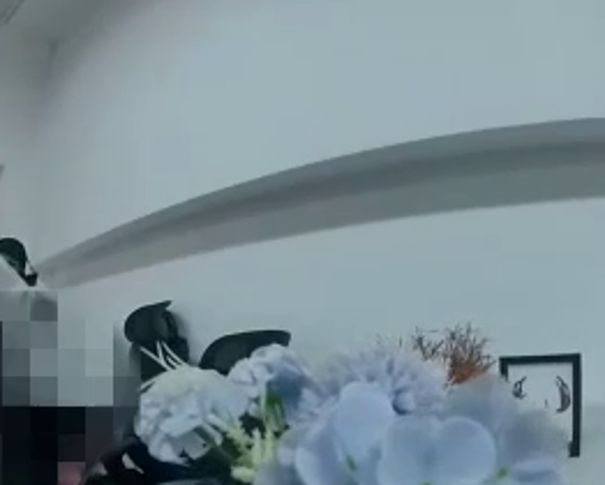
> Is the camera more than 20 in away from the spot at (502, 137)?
Yes.
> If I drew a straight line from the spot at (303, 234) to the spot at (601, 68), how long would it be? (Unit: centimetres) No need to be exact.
96 cm.
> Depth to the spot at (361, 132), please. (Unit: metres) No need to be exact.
0.94 m.
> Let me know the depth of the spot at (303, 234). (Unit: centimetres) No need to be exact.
116 cm.
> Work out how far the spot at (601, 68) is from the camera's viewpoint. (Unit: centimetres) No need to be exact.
65 cm.
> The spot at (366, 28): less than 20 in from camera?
No.
